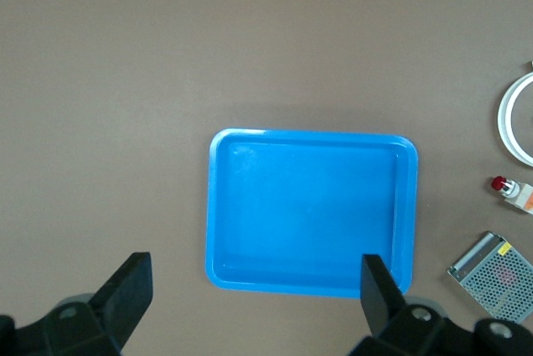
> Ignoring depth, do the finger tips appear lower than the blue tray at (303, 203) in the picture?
Yes.
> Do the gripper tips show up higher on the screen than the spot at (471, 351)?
Yes.
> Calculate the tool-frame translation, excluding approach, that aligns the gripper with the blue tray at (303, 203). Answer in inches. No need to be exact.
It's 2 in to the right and 3 in down.
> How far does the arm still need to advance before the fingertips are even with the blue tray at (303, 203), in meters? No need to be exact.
About 0.43 m.
